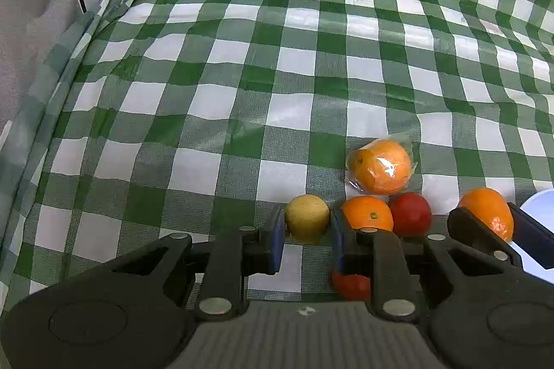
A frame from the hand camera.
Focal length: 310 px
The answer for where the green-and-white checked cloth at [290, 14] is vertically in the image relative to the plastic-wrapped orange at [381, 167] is up.
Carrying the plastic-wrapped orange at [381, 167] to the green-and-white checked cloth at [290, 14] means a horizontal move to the left in the frame.
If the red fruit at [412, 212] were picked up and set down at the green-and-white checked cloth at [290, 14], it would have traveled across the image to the left.
